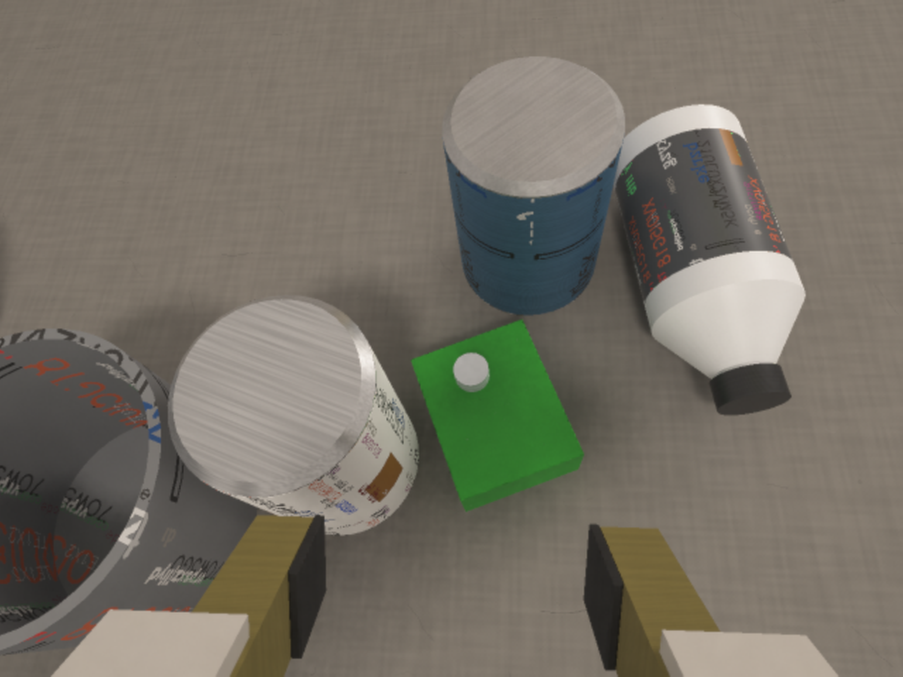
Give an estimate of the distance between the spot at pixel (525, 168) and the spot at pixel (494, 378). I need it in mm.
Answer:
99 mm
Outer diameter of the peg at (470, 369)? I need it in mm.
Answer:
16 mm
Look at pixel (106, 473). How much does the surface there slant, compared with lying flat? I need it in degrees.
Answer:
0 deg
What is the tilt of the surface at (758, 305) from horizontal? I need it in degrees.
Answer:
37 deg
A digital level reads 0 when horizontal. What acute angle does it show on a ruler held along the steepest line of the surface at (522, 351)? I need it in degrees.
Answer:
0 deg
